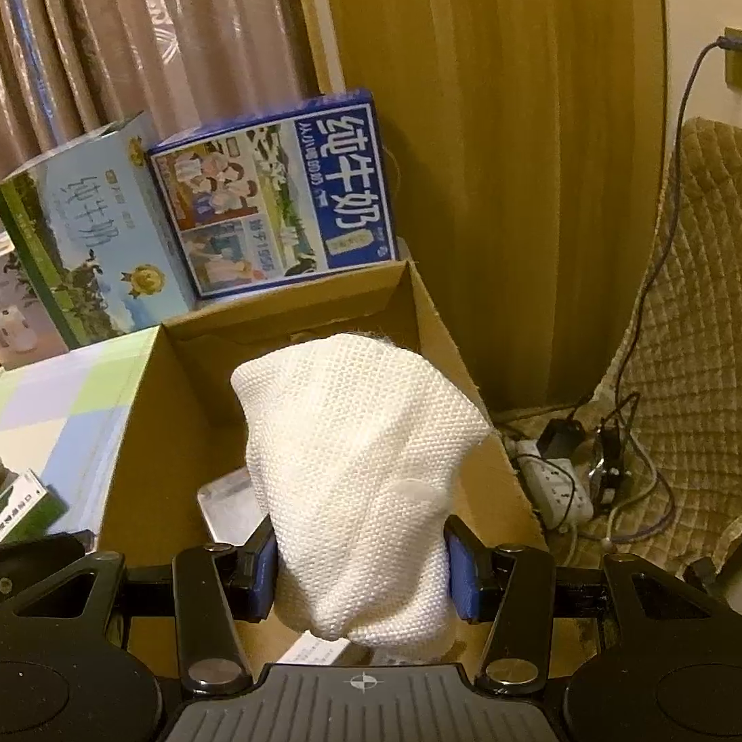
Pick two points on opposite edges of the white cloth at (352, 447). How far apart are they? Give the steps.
Actual span ≈ 7.3 cm
Edge pixels: (318, 636), (372, 338)
Span in pixels = √((372 - 318)² + (636 - 338)²) = 303 px
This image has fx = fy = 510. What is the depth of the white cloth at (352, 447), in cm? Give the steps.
Depth = focal length · actual span / span in pixels = 510 · 7.3 / 303 = 12.3 cm
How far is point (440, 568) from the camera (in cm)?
11.5
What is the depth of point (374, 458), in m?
0.11
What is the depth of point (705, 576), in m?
0.29
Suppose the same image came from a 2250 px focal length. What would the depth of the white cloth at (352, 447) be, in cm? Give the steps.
Depth = focal length · actual span / span in pixels = 2250 · 7.3 / 303 = 54.2 cm
